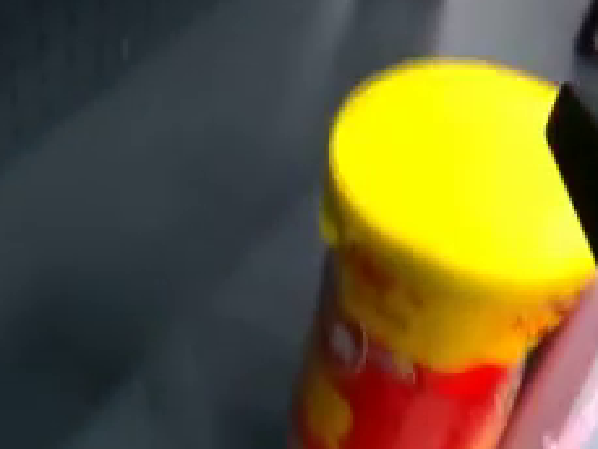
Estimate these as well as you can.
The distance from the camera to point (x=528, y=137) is 23 cm.
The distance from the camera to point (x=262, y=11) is 63 cm.
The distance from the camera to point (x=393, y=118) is 22 cm.
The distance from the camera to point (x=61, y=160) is 50 cm.
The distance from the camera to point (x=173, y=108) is 54 cm.
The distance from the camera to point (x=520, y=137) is 23 cm.
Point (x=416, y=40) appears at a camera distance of 62 cm.
